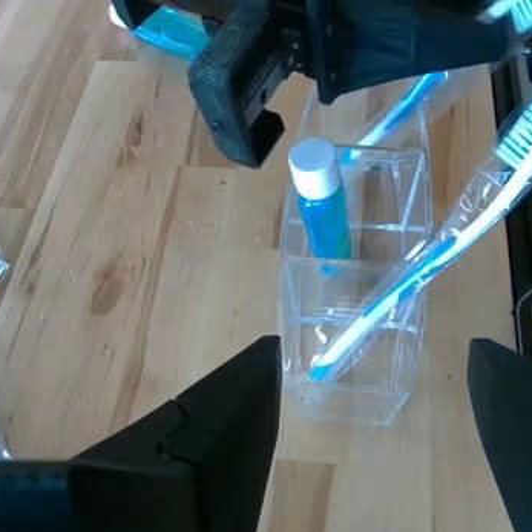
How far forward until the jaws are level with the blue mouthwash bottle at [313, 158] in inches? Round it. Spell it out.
six inches
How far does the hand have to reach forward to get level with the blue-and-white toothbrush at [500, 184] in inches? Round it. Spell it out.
four inches
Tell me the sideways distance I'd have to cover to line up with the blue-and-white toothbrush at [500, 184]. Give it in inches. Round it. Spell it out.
two inches to the right
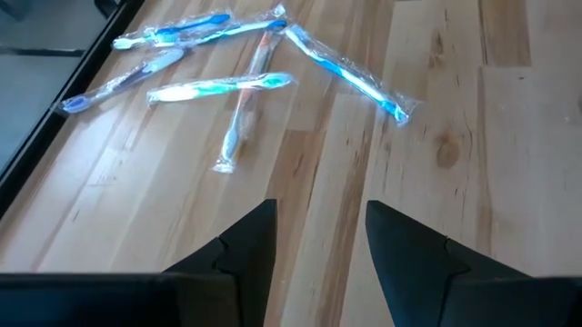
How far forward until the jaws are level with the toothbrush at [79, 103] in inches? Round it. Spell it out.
twelve inches
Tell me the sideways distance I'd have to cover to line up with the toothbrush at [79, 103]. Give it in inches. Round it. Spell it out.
twelve inches to the left
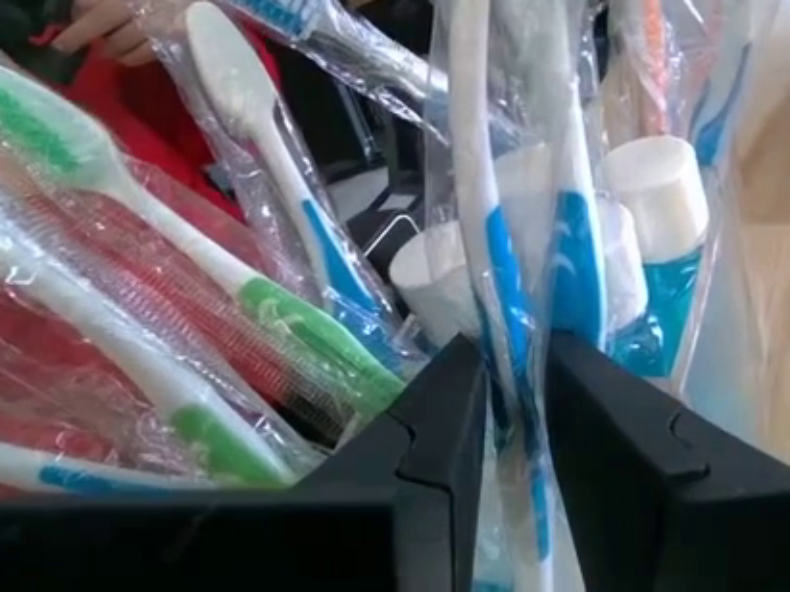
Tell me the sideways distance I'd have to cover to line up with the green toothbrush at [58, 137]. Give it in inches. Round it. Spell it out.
three inches to the left
